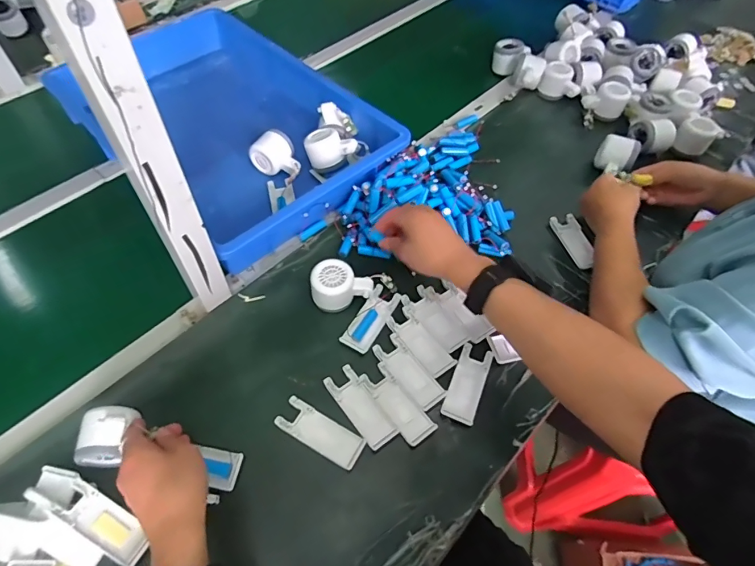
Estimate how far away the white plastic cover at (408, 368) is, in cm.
55.9
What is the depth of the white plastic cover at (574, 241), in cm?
68.7
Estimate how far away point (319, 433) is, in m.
0.508
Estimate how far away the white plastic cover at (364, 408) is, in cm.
53.2
